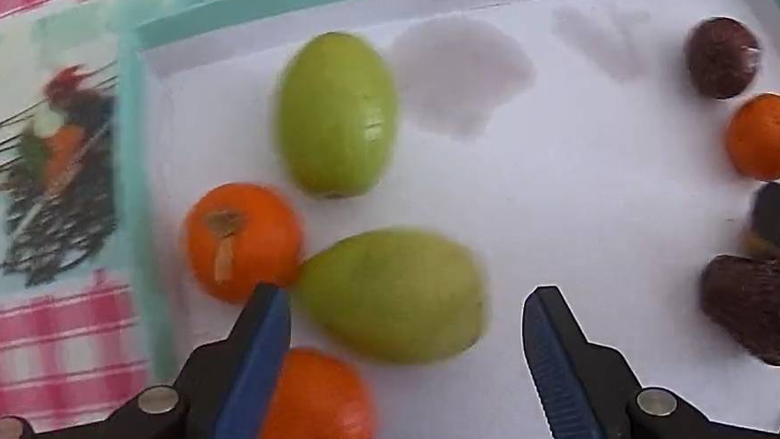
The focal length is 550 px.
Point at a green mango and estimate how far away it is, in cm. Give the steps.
Pixel: (399, 293)
Edges: (390, 228), (390, 362)
Apparent span = 362 - 228 = 134 px
Actual span ~ 3.7 cm
Distance from the camera = focal length * actual span / apparent span = 550 * 3.7 / 134 = 15.2 cm
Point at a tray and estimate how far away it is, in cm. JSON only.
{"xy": [601, 185], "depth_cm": 18.7}
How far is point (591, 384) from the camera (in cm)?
7.8
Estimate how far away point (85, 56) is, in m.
0.19
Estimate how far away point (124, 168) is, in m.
0.15
